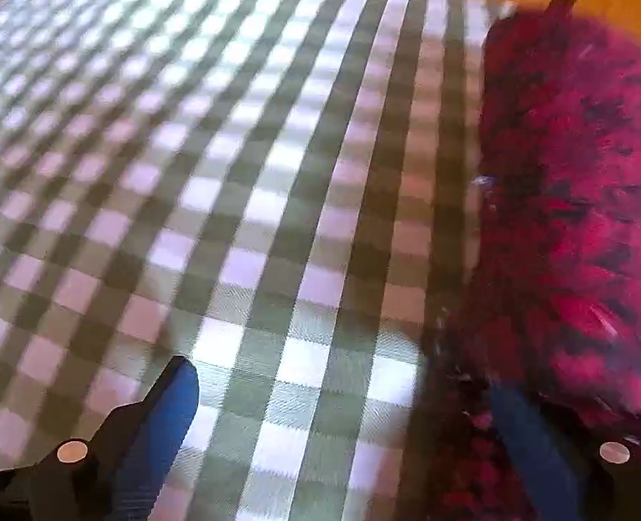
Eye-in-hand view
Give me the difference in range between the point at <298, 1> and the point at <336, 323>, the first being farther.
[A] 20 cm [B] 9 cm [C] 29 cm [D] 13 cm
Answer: D
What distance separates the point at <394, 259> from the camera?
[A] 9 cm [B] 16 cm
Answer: B
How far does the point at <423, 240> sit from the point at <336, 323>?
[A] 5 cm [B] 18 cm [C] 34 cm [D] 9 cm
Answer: A
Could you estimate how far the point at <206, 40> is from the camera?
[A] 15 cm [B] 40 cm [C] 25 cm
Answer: C
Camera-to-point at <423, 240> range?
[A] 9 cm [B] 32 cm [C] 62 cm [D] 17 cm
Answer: D
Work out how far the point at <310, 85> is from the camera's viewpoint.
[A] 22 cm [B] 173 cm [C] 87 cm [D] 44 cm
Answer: A
